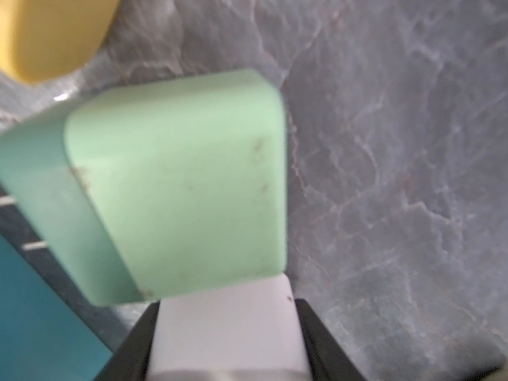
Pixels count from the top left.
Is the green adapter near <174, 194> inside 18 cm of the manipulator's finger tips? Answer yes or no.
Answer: Yes
